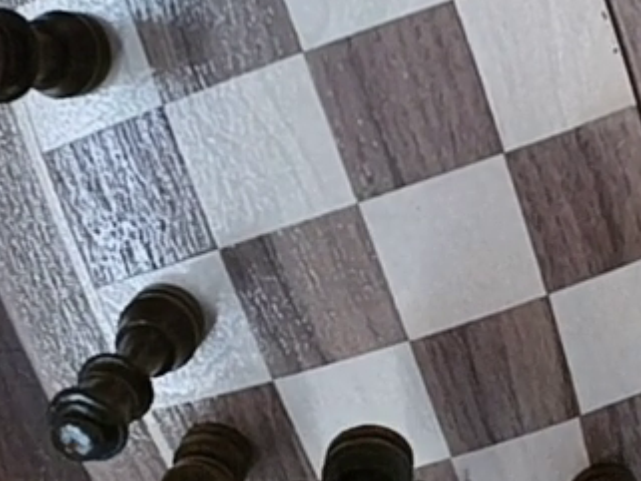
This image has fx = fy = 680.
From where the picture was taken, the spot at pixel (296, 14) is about 121 mm away.
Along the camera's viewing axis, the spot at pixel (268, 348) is 140 mm out.
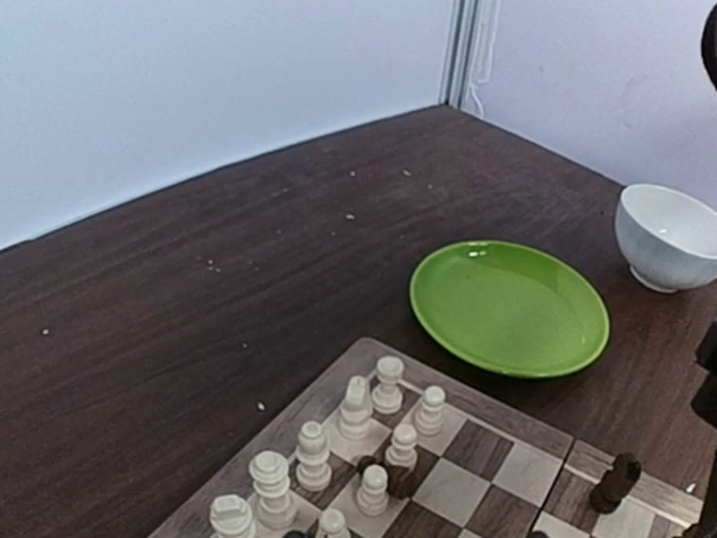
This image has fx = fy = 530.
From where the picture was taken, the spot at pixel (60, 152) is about 447 mm away.
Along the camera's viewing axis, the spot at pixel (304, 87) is 618 mm out.
